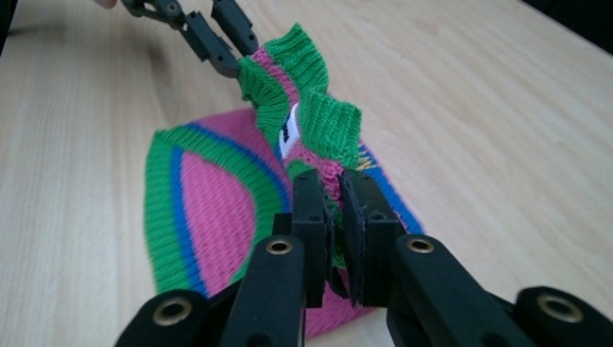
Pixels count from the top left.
The distance from the camera to the point at x=544, y=171 comes out to 23.9cm.
A straight line from the point at x=404, y=184 to the point at x=566, y=130 would be 17.0cm long.
Of the point at x=568, y=240 and the point at x=55, y=252, the one farther from the camera is the point at x=568, y=240.
The camera is separated from the point at x=566, y=130 by 27.0cm.
Depth comparison of the point at x=106, y=54 and the point at x=404, y=184: the farther is the point at x=106, y=54.
